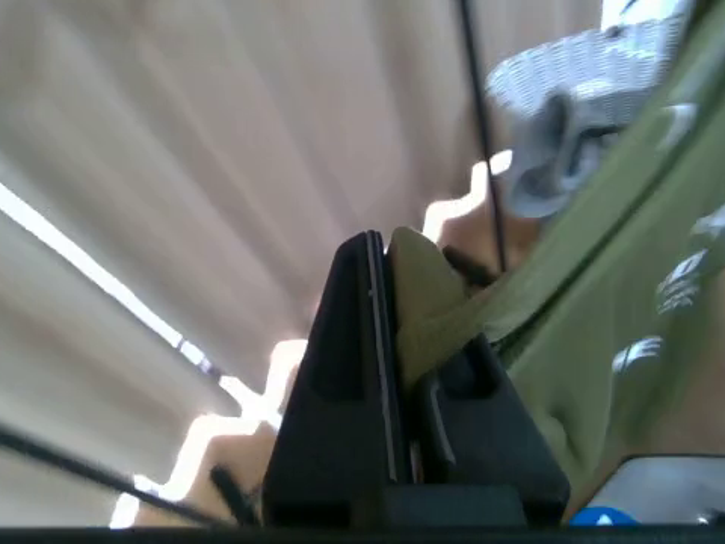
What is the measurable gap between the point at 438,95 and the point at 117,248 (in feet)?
2.294

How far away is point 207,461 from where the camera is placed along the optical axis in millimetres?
1082

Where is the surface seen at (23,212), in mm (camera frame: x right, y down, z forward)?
(-469, -83, 657)

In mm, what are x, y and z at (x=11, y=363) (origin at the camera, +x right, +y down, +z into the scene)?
(-550, 143, 742)

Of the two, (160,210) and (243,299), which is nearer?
(160,210)

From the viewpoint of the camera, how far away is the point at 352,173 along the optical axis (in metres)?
1.008

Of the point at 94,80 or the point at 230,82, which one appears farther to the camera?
the point at 230,82

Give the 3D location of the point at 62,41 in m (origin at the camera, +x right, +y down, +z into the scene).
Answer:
(-0.373, -0.287, 0.593)

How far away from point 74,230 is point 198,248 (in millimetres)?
208

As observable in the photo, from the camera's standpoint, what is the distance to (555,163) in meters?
0.703

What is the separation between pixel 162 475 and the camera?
3.606 feet

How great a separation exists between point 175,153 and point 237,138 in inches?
4.21

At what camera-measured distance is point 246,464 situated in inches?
42.01

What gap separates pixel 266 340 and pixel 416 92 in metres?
0.617

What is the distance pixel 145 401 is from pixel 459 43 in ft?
3.146

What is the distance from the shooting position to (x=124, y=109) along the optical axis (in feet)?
2.221

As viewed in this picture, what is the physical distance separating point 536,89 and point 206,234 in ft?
2.150

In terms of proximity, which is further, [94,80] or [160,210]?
[160,210]

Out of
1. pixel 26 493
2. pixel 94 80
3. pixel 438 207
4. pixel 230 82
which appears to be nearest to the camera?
pixel 94 80

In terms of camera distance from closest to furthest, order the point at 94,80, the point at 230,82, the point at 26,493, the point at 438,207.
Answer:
1. the point at 94,80
2. the point at 230,82
3. the point at 26,493
4. the point at 438,207

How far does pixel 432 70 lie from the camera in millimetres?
993

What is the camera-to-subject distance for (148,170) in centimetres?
74.4

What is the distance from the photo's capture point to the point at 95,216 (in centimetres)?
72.5
